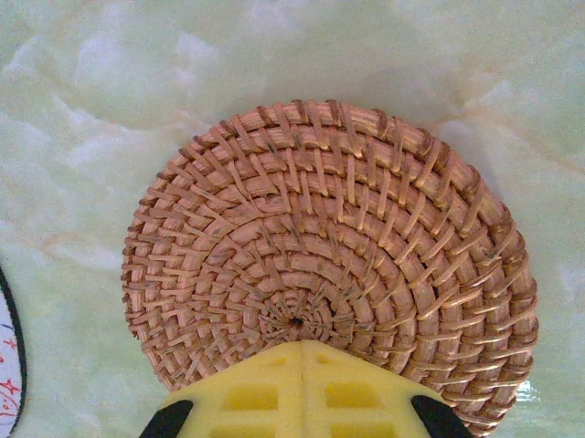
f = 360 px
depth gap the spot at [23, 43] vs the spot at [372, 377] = 2.6 centimetres.
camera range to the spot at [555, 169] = 7.3 centimetres.
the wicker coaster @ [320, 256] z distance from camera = 8.7 centimetres.
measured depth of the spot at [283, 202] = 8.4 centimetres.
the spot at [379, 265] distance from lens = 8.3 centimetres.
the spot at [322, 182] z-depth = 8.1 centimetres.
